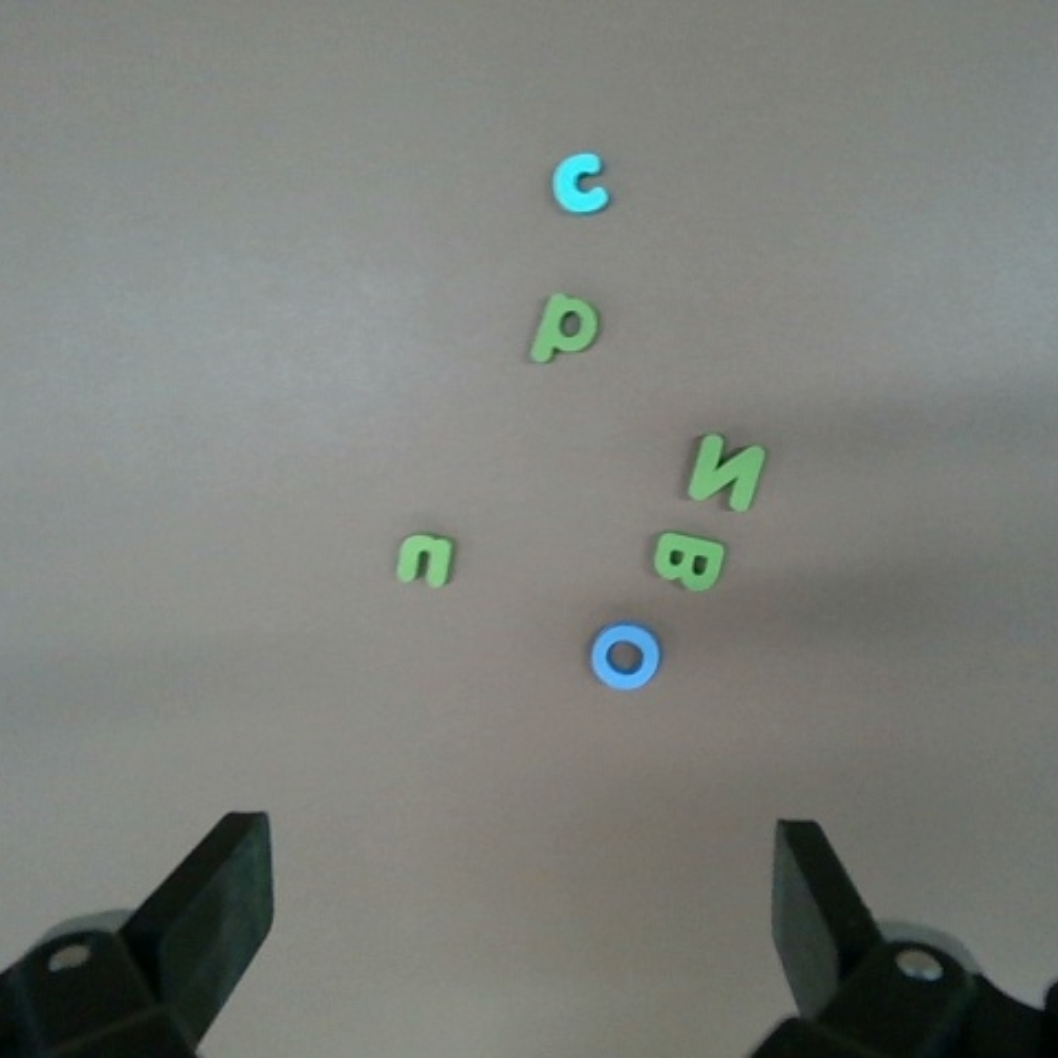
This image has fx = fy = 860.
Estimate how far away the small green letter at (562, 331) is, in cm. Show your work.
Real size ~ 2.5 cm
Edges: (539, 324), (591, 341)
Size in pixels = sqrt((591 - 539)**2 + (341 - 324)**2) = 55 px
Distance from the camera = focal length * real size / size in pixels = 860 * 2.5 / 55 = 39.1 cm
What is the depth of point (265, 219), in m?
0.389
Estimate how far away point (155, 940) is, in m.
0.116
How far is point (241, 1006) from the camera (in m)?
0.461
